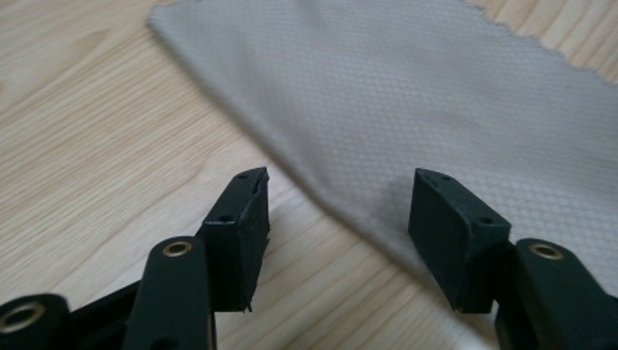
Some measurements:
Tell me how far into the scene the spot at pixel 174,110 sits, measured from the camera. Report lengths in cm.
about 13.3 cm
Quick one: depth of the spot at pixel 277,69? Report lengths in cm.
about 14.0 cm
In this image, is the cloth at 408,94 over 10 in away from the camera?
no
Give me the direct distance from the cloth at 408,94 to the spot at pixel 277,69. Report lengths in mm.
about 58 mm
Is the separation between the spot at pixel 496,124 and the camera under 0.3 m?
yes
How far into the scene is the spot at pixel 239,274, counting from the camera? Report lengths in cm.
about 7.0 cm
